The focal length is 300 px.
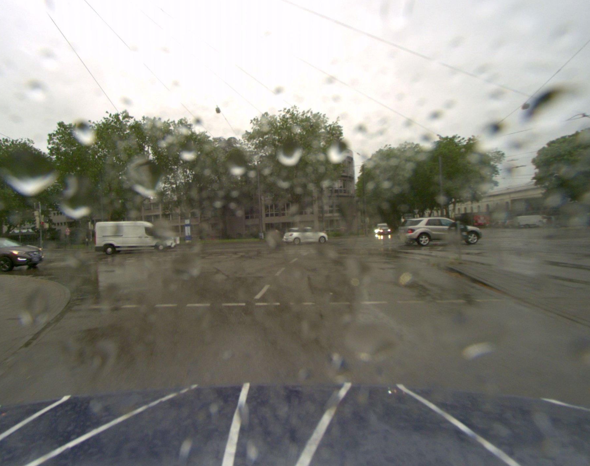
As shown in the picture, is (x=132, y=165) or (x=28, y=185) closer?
(x=132, y=165)

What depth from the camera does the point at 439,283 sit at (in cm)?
870

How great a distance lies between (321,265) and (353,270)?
5.49 ft

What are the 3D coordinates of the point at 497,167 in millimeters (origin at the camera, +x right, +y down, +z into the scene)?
(37682, -12622, 64711)

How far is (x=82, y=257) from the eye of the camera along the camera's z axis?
64.1 feet

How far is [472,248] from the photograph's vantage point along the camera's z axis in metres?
18.1

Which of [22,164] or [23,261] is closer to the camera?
[23,261]

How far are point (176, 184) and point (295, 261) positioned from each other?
4924cm

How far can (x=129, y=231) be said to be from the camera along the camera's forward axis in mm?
20504

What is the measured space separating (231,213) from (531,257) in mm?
49896

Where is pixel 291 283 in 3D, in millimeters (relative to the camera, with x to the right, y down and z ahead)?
(-199, 1487, 8839)

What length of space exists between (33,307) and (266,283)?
19.6 ft

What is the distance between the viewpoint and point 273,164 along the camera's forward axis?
46.5 m

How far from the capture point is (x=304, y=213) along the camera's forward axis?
61811 millimetres

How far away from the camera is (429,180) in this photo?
6438 cm

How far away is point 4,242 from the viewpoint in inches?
533

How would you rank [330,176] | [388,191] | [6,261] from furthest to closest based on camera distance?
[388,191]
[330,176]
[6,261]

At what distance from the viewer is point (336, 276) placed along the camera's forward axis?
9.93 meters

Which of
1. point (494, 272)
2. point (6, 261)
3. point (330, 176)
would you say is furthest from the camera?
point (330, 176)

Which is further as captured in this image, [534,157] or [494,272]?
[534,157]

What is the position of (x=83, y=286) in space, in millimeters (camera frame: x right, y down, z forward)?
(-7004, 1783, 8877)

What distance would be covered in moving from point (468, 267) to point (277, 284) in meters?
5.97

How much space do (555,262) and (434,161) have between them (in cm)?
6257
